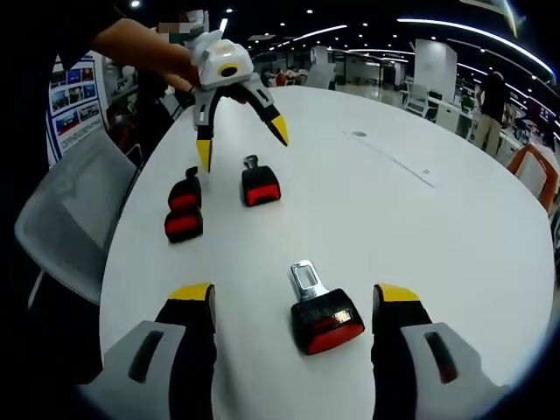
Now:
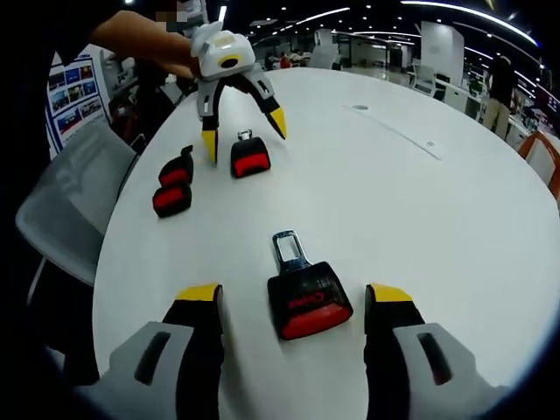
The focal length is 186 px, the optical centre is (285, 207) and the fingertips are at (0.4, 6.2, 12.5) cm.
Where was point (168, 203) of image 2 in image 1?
[181, 229]
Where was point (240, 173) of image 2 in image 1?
[251, 202]
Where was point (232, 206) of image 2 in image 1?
[246, 235]
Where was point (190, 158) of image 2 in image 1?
[197, 181]
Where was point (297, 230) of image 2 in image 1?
[311, 260]
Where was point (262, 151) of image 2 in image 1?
[272, 182]
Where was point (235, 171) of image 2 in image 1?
[247, 199]
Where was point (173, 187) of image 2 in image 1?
[185, 213]
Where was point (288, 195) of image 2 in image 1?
[299, 225]
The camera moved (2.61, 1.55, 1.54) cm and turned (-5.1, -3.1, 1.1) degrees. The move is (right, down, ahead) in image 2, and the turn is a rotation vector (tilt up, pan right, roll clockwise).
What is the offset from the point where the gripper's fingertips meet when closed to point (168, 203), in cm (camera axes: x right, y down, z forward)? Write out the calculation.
Same point in image 1: (181, 229)
Lens distortion: too large to triangulate
Depth by eye ≈ 19.9 cm
Right of the camera ≈ -14.6 cm
Down from the camera ≈ -0.5 cm
Offset = (right, down, depth) - fingertips = (-14.6, -0.5, 19.9) - (0.4, 6.2, 12.5) = (-15.0, -6.7, 7.4) cm
Would closing now pinch that exact spot? no
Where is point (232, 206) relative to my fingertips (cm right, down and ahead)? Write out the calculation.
Same point in image 1: (246, 235)
Lens distortion: small
With the camera's turn undone = (246, 235) rotated by (5.1, 3.1, -1.1) degrees = (257, 219)
Shift in x = 257 - 232 = 25 px
Pixels from centre = 257 - 285 = -28 px
Depth = (focal length · move right - pixels from centre · move ahead) / shift = (186 · 2.61 - (-28) · 1.54) / 25 = (485.46 - (-43.12)) / 25 = 528.58 / 25 = 21.1 cm
Right of the camera ≈ -6.2 cm
Down from the camera ≈ -0.1 cm
Offset = (right, down, depth) - fingertips = (-6.2, -0.1, 21.1) - (0.4, 6.2, 12.5) = (-6.6, -6.3, 8.6) cm
Would closing now pinch that exact spot? no
